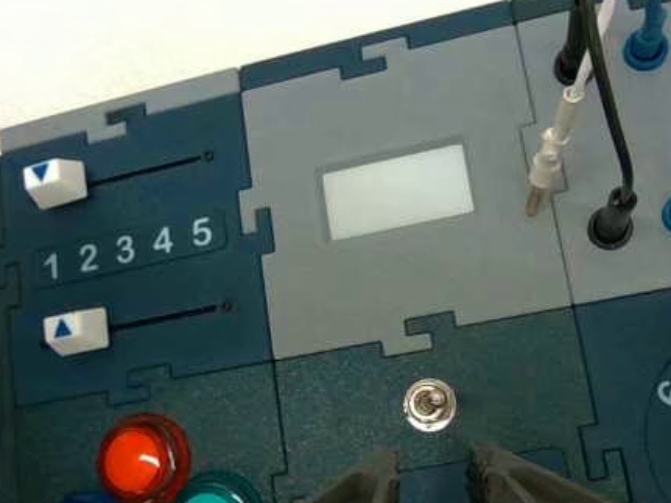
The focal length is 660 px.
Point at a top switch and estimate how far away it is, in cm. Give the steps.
Location: (53, 176)
Edge pixels: (26, 189), (85, 175)
Span in pixels = √((85 - 26)² + (189 - 175)²) = 61 px
Physical span ≈ 2.1 cm
Depth = focal length · physical span / span in pixels = 660 · 2.1 / 61 = 22.7 cm
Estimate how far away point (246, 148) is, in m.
0.246
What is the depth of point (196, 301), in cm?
24.1
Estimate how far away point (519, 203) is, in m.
0.224
